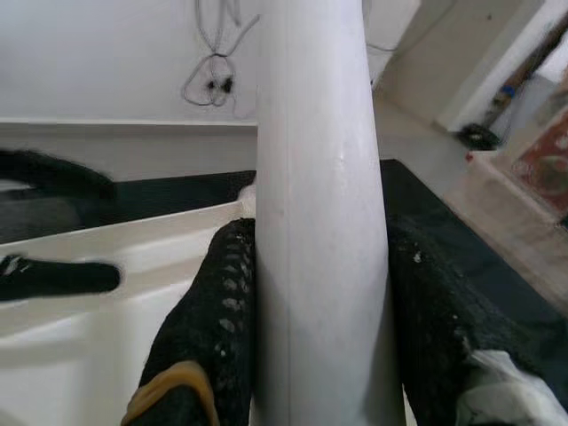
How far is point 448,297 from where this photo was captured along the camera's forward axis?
0.062 meters

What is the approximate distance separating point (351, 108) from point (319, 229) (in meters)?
0.032

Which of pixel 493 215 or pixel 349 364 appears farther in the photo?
pixel 493 215

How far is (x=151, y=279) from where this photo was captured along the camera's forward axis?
29.8 cm

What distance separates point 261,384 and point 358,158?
0.170 ft

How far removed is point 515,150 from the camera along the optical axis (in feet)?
2.964

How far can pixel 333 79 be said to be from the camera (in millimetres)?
85

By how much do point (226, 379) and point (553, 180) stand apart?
1.023 meters

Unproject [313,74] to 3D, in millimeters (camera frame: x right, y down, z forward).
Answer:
(7, -31, 84)

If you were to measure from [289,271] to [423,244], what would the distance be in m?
0.029

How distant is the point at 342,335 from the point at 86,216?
1.029 feet

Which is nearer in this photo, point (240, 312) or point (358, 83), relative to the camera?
point (240, 312)

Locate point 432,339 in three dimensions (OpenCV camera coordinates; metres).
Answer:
(0.025, 0.022, 0.061)

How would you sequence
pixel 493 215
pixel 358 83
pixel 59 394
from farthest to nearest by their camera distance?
pixel 493 215, pixel 59 394, pixel 358 83

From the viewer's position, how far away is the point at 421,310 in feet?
0.214

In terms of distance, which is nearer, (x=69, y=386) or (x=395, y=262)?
(x=395, y=262)

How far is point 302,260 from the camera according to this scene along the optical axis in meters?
0.071

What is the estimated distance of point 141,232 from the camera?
1.046 ft

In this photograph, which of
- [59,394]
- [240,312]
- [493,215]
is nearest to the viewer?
[240,312]

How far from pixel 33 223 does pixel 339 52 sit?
0.306m

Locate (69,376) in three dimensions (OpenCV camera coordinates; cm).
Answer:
(-13.9, 10.9, 23.2)

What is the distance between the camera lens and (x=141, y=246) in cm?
31.2

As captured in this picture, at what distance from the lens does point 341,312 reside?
0.068 meters
